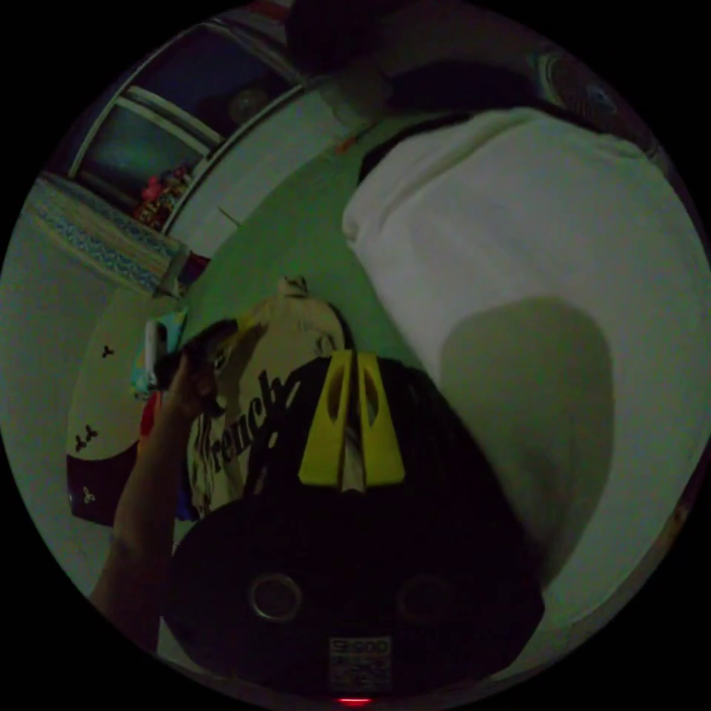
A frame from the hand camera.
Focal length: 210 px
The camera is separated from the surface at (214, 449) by 0.382 meters.
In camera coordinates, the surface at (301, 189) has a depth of 0.647 meters.
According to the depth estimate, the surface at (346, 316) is 0.286 meters from the camera.
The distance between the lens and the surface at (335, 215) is 0.414 meters.
